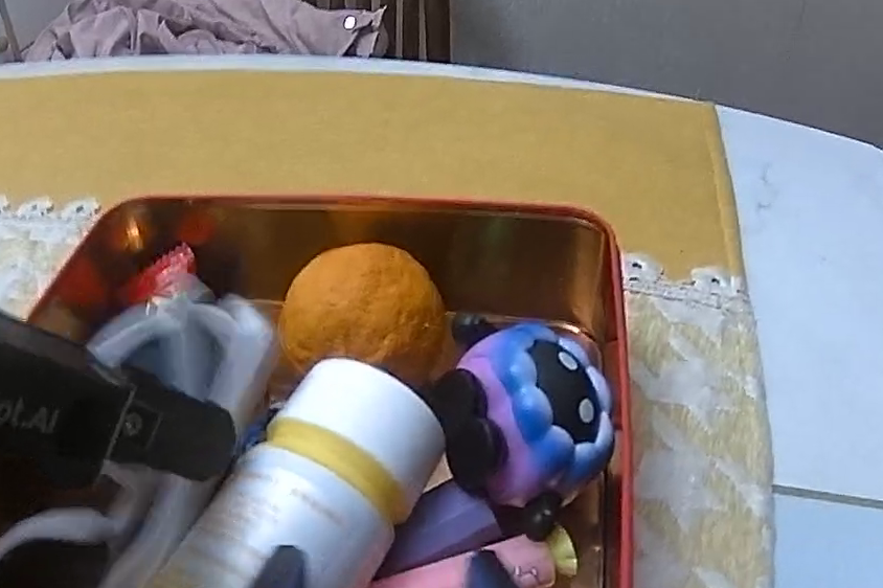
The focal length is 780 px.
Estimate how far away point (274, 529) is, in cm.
17.7
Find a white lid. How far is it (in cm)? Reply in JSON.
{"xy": [355, 400], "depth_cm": 19.6}
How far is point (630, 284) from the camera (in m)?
0.310
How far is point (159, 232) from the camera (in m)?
0.281
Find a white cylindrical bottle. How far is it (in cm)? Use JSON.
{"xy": [349, 452], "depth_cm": 18.9}
